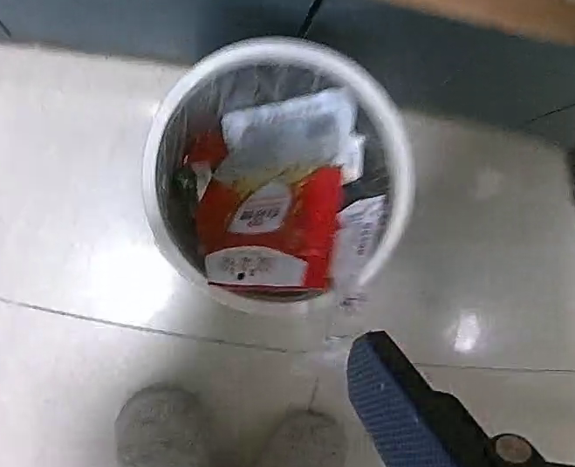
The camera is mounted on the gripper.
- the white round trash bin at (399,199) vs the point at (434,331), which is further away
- Measured from the camera, the farther of the white round trash bin at (399,199) and the point at (434,331) is the point at (434,331).
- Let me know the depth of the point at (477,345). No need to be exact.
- Measured from the camera, the point at (477,345) is 79 centimetres away.
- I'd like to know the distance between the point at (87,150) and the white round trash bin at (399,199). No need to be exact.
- Going straight from the point at (87,150) to the white round trash bin at (399,199) covers 43 centimetres.
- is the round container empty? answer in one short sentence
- No, there are wrappers or bags inside it.
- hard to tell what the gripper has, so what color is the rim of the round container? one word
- White
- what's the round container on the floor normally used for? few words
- Throwing away trash
